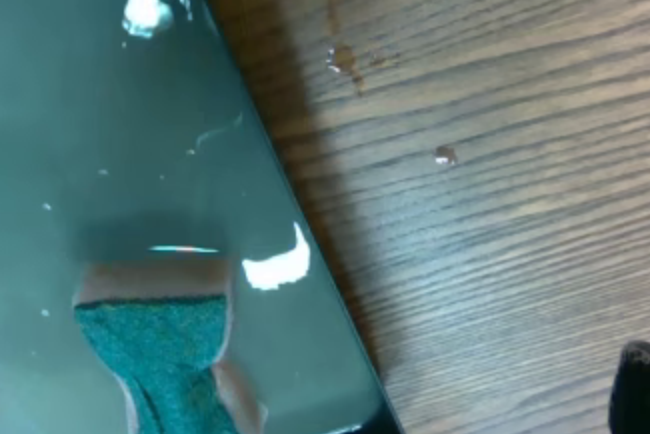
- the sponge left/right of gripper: Left
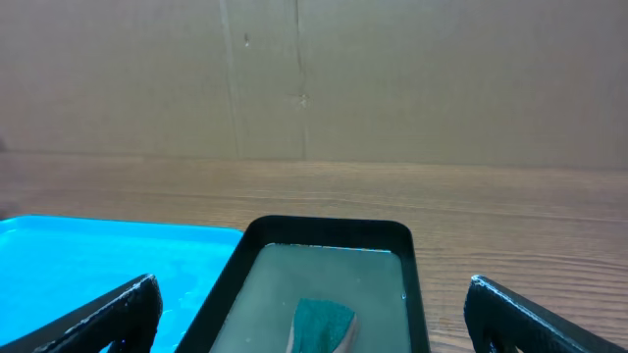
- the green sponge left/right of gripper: Right
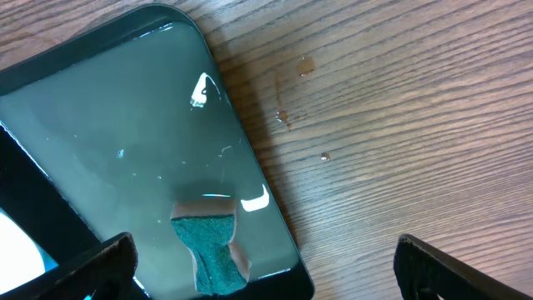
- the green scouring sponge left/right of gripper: Left
